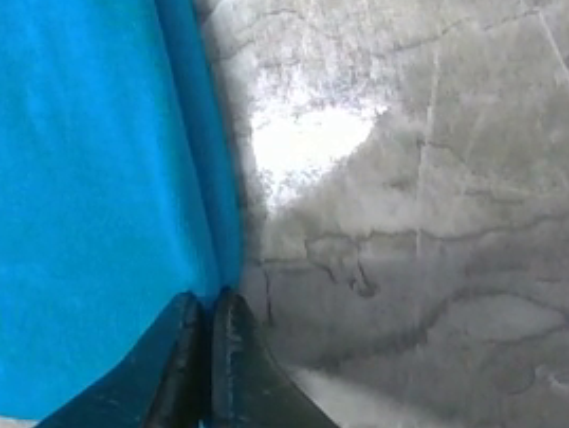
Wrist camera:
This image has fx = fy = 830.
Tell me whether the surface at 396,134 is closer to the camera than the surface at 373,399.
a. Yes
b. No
a.

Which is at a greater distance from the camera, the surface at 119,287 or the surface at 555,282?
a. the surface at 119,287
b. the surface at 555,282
a.

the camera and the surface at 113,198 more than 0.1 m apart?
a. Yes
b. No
a.

